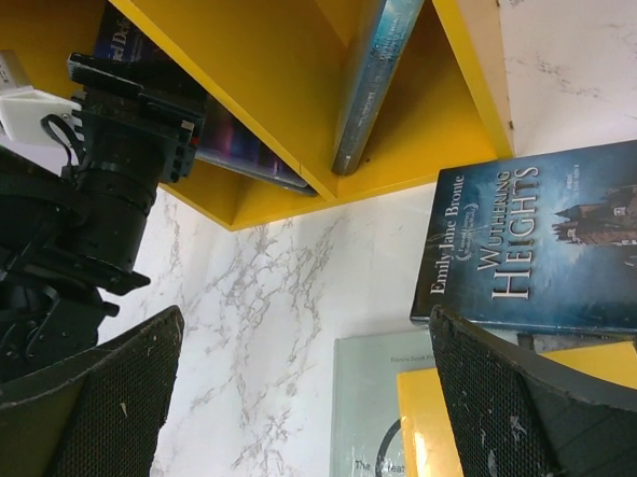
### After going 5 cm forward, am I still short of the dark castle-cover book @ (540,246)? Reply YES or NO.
YES

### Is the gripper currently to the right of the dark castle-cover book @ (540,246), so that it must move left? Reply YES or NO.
NO

